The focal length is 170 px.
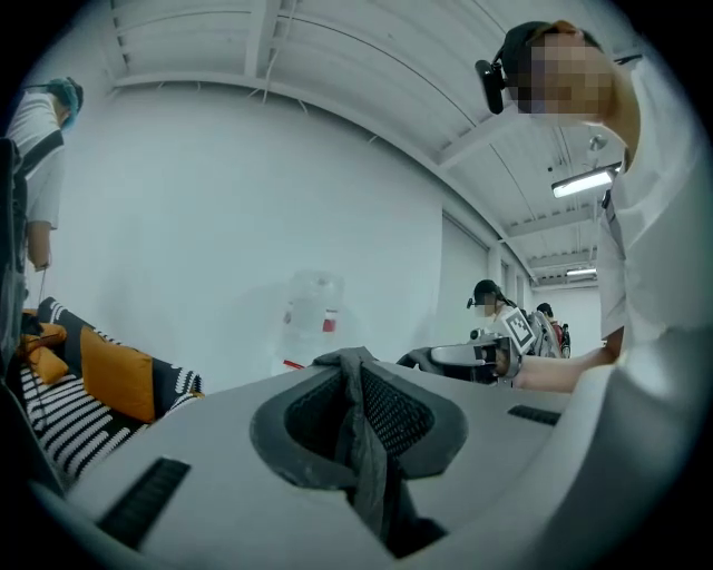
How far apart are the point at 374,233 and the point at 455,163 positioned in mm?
1238

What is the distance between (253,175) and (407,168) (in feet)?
4.728

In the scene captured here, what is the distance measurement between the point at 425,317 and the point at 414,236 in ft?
2.413

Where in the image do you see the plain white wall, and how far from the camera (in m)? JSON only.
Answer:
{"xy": [223, 222], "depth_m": 0.812}

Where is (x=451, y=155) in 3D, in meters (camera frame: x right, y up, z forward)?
(0.987, 1.295, 1.330)

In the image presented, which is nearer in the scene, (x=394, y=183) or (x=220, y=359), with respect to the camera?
(x=220, y=359)

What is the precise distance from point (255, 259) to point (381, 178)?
1.220 m

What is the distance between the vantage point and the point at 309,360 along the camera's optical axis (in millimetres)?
701

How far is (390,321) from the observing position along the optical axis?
1.235 metres

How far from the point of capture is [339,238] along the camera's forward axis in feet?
3.666

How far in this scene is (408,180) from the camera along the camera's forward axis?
1496 millimetres

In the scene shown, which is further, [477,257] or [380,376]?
[477,257]

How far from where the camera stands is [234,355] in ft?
2.550

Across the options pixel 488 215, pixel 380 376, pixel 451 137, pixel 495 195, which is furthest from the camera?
pixel 488 215

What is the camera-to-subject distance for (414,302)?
53.77 inches

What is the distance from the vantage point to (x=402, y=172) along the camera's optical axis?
147.7 centimetres

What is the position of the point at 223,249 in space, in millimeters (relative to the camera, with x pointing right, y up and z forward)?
(-748, 184, 807)

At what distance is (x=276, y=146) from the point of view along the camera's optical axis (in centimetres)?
97.2
